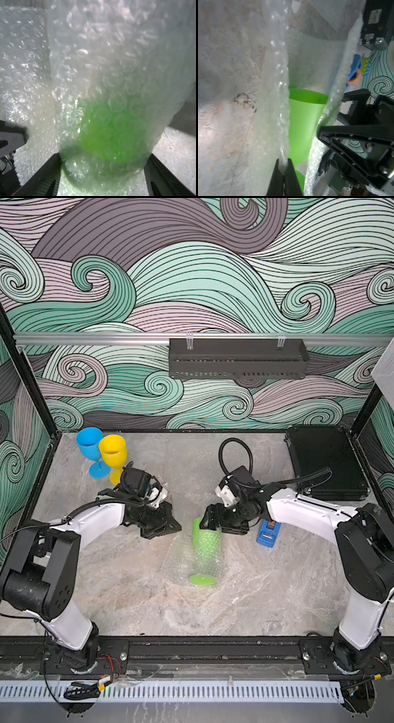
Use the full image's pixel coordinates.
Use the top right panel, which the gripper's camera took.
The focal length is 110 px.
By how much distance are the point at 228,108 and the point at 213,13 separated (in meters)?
0.085

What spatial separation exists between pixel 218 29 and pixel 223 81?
0.146 feet

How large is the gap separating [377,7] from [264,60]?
14.58 inches

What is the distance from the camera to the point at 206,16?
0.084 metres

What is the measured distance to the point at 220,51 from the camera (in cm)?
9.7

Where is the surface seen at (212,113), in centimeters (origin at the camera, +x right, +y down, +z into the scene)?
(-8.7, 1.5, 10.5)

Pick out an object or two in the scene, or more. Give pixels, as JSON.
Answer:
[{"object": "bubble wrap", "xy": [281, 101]}, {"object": "green wine glass", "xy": [304, 118]}]

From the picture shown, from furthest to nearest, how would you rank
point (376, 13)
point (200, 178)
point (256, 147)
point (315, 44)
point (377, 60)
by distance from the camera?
point (377, 60)
point (376, 13)
point (315, 44)
point (256, 147)
point (200, 178)

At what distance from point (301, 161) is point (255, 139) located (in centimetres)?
7.1

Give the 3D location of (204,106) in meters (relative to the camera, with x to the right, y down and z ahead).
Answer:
(-0.090, 0.008, 0.098)

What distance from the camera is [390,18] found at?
12.95 inches

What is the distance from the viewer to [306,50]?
0.630 ft

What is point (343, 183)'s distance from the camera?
26.39 inches

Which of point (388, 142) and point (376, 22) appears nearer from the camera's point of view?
point (388, 142)

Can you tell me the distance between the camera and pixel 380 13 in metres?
0.328

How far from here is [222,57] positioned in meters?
0.100

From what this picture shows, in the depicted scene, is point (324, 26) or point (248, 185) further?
point (324, 26)

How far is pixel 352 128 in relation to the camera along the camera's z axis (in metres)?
0.128
